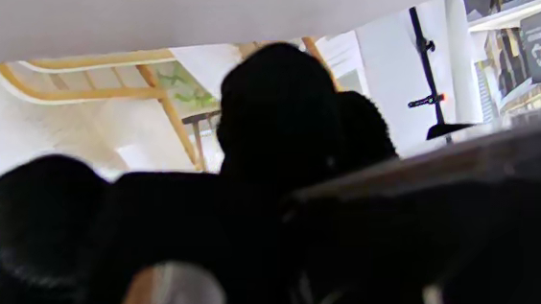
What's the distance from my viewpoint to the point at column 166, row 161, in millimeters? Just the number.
671
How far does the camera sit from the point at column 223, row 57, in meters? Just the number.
0.799
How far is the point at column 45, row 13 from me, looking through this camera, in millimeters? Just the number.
394
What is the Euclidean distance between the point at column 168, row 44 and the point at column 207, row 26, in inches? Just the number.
2.6
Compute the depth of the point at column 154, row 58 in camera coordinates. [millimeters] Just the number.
684
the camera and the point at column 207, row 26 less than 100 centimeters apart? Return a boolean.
true
